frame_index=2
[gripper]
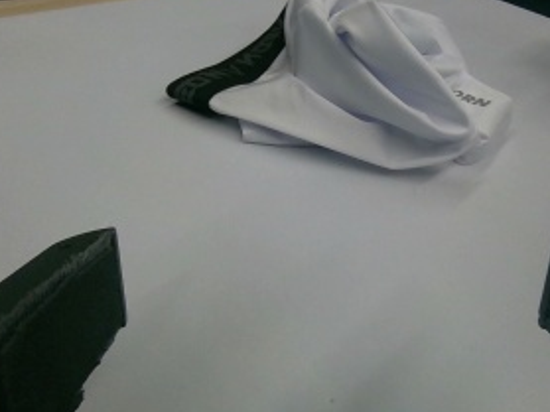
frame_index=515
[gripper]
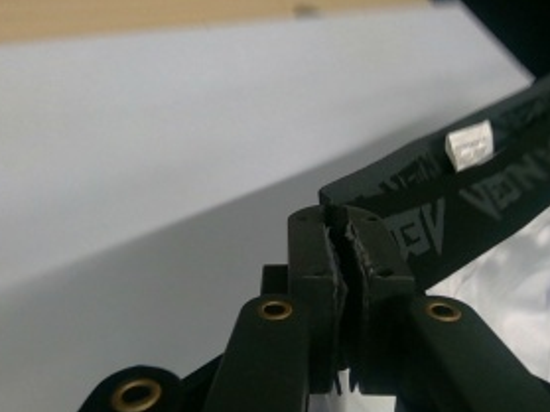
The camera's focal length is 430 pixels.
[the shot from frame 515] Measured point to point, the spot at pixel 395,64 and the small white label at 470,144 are 26 centimetres apart.
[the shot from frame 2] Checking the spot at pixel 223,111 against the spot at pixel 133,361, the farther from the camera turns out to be the spot at pixel 223,111.
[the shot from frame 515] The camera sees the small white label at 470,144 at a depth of 21 centimetres.
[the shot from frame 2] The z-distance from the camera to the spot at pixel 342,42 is 24 centimetres.
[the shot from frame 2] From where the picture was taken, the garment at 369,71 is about 24 centimetres away.
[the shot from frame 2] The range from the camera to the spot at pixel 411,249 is 21 centimetres.
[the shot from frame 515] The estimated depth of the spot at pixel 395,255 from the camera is 9 centimetres.
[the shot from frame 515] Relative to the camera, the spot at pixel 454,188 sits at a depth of 19 centimetres.
